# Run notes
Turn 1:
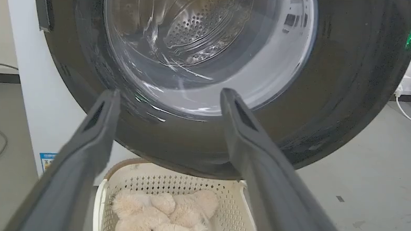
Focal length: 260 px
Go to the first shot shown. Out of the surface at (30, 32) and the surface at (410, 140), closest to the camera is the surface at (30, 32).
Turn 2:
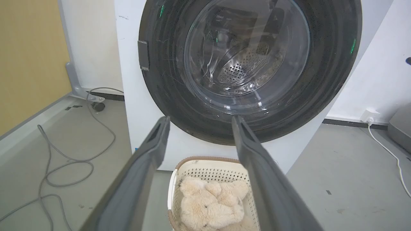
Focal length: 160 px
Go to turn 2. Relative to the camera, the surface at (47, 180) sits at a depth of 55 cm.
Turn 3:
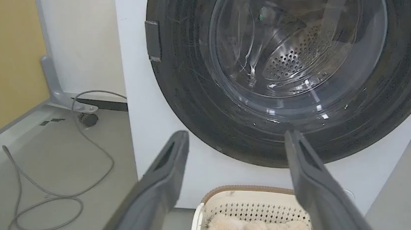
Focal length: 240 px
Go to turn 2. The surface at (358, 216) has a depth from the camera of 59 cm.
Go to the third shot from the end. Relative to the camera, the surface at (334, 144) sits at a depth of 38 cm.
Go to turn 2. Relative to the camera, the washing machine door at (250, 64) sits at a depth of 45 cm.
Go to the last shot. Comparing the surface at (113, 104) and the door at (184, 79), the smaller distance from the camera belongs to the door at (184, 79).
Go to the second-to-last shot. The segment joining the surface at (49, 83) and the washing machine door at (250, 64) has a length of 98 cm.
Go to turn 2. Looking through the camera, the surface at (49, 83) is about 76 cm away.
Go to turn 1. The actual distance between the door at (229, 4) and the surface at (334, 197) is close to 67 cm.
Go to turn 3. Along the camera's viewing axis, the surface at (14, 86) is 93 cm out.
